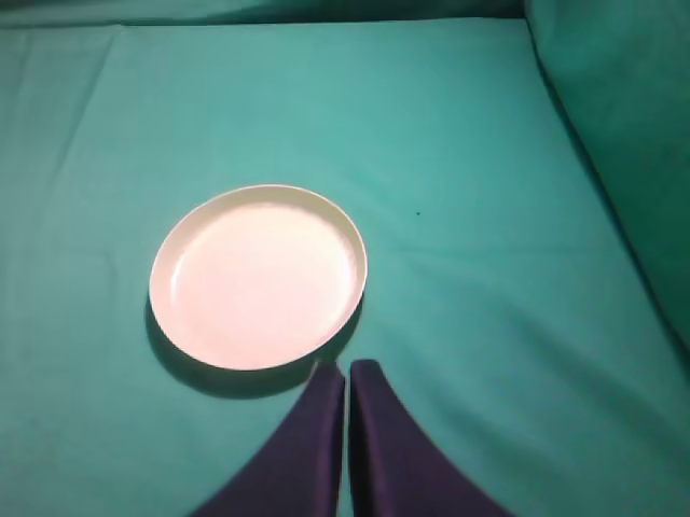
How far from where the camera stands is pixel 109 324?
17.78 inches

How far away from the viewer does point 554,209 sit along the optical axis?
504mm

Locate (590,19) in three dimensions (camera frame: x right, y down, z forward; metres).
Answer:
(0.233, -0.211, 0.512)

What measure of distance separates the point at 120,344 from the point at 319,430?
40.7 centimetres

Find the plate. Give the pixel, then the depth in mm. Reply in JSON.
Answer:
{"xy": [260, 275], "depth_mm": 474}

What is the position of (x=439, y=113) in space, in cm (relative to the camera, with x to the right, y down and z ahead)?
(10.2, -13.9, 58.6)

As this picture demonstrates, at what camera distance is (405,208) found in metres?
0.51

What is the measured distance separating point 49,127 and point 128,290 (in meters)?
0.25

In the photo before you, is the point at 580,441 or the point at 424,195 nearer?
the point at 580,441

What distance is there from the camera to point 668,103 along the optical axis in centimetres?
40.8

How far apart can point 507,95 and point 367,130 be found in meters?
0.17

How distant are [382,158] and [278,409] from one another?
275mm

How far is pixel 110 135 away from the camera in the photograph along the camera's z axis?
0.58 metres

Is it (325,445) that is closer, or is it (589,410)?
(325,445)

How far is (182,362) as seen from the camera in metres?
0.43

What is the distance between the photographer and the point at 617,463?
1.227ft

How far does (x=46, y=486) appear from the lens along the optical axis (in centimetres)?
37.7
